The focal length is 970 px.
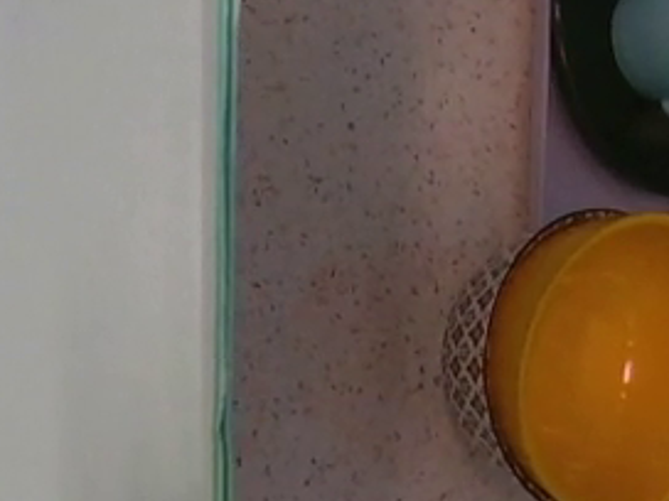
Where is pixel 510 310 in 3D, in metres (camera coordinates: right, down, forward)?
(0.059, 0.021, 0.340)

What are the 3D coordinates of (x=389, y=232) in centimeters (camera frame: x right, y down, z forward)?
(2.1, -0.7, 39.6)

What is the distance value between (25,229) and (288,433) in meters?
0.238

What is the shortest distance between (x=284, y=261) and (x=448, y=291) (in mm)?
81

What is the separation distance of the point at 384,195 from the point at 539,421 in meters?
0.105

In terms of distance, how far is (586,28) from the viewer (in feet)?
1.471

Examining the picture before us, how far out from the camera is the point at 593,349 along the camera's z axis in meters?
0.389

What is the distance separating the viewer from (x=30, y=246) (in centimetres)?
13.9

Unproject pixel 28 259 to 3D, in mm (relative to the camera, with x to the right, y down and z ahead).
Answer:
(-46, 1, 139)

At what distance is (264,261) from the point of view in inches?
14.27

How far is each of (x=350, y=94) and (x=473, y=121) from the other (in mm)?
64

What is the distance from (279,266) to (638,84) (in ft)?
0.664

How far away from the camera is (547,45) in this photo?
0.434 metres

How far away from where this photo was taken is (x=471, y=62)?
1.397ft

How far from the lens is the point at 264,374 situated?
0.360 m

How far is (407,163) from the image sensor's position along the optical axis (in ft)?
1.322

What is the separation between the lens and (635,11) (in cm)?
44.9
